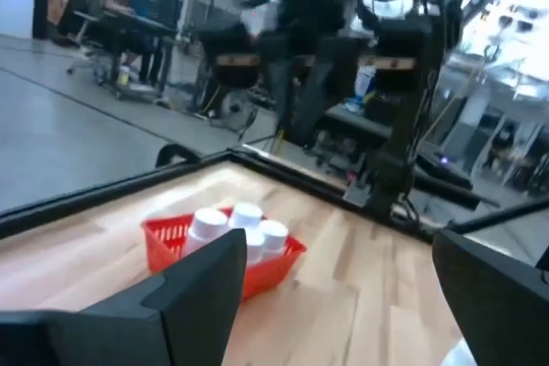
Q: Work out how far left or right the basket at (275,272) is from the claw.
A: Left 5.3 cm.
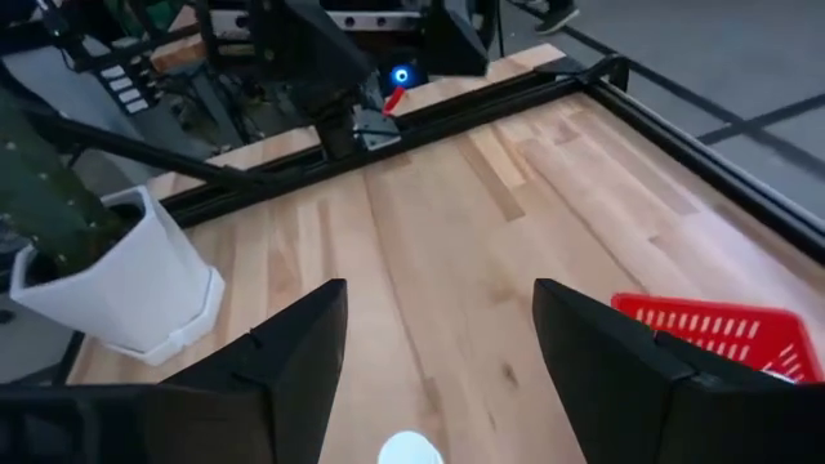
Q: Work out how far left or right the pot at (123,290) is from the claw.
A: Left 27.0 cm.
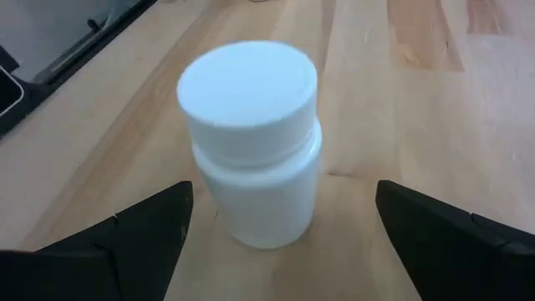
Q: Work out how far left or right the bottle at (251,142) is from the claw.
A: Left 1.4 cm.
